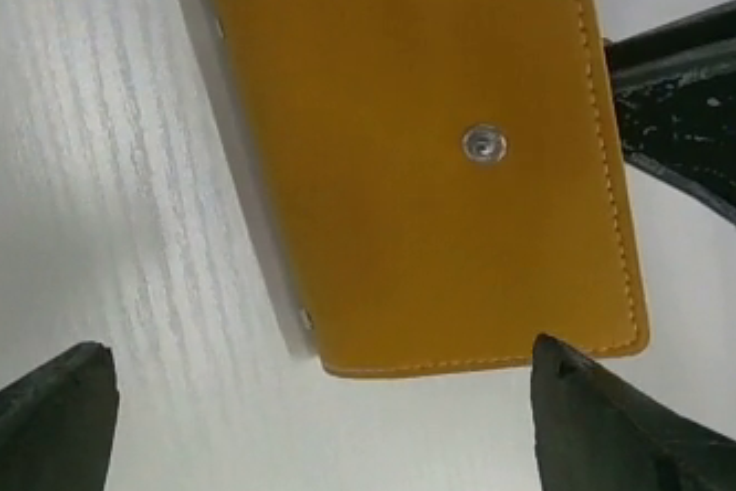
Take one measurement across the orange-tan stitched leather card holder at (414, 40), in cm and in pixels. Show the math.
Actual size ≈ 7.7 cm
Edges: (262, 162), (612, 97)
Size in the image = √((612 − 262)² + (162 − 97)²) = 356 px
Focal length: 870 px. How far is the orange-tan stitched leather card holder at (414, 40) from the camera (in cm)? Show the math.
Depth = focal length × actual size ÷ size in the image = 870 × 7.7 ÷ 356 = 18.8 cm
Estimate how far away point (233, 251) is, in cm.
20.8
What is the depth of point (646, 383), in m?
0.308
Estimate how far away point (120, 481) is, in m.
0.202
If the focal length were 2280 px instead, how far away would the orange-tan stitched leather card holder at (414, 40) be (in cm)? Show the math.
Depth = focal length × actual size ÷ size in the image = 2280 × 7.7 ÷ 356 = 49.3 cm
